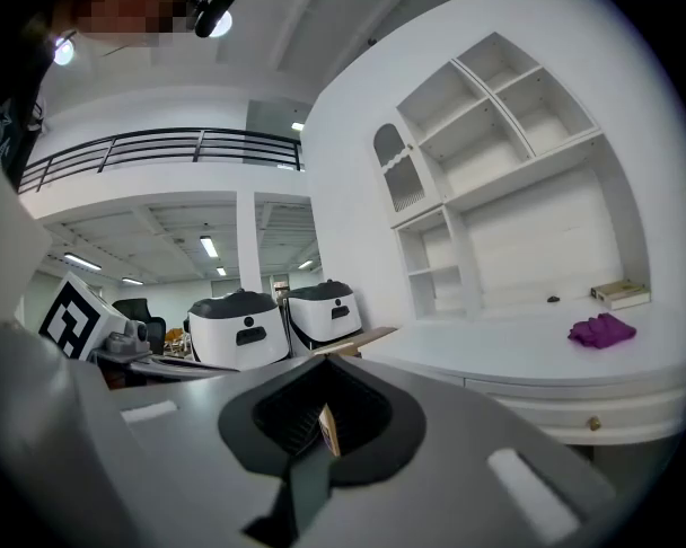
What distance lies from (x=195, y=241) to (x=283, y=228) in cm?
197.4

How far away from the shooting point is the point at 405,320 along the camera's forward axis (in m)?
1.125

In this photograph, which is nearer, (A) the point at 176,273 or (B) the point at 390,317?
(B) the point at 390,317

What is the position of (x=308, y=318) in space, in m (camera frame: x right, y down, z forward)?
(-0.238, 0.311, 1.148)

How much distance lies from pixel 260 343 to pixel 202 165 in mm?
2114

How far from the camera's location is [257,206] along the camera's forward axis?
7.818 ft

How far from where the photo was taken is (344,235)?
162.7 centimetres

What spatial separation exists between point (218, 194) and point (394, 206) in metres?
1.961

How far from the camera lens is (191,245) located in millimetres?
2960

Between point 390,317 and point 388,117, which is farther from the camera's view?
point 390,317

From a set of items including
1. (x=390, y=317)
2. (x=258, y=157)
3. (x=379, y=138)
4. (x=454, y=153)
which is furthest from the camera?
(x=258, y=157)

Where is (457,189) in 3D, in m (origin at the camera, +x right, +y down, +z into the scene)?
(0.606, -0.438, 0.755)

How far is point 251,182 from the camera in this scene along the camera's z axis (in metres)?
1.766

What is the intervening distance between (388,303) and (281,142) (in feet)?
9.950

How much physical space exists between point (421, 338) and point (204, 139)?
126.97 inches

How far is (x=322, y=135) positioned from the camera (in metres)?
1.765

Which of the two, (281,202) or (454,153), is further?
(281,202)

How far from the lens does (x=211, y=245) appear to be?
8.806ft

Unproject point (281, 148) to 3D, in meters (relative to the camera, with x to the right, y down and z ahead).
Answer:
(-0.973, -2.043, 2.283)

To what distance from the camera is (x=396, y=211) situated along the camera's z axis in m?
0.821

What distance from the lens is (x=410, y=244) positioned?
2.895ft

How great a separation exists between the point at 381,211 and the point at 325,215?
2.879ft

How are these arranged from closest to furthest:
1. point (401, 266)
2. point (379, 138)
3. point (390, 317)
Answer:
point (379, 138) → point (401, 266) → point (390, 317)
